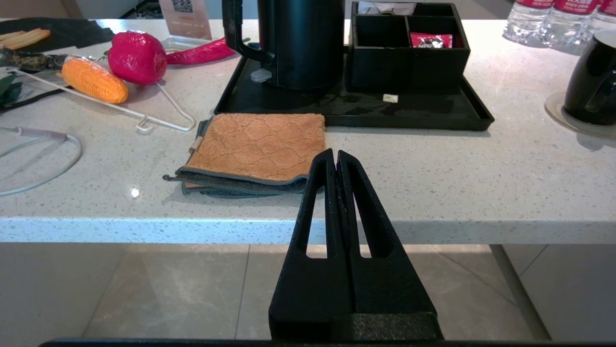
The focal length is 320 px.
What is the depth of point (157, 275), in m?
1.212
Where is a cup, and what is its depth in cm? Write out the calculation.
Pixel: (591, 90)
Edges: (590, 41), (590, 123)
Apparent span = 123 - 41 = 82 px
True span ≈ 10.2 cm
Depth = focal length · true span / apparent span = 320 · 10.2 / 82 = 39.8 cm
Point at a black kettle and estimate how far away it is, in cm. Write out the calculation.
Pixel: (300, 52)
Edges: (227, 45), (343, 45)
Apparent span = 343 - 227 = 116 px
True span ≈ 16.9 cm
Depth = focal length · true span / apparent span = 320 · 16.9 / 116 = 46.6 cm
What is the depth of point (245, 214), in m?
0.294
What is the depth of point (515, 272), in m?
1.207
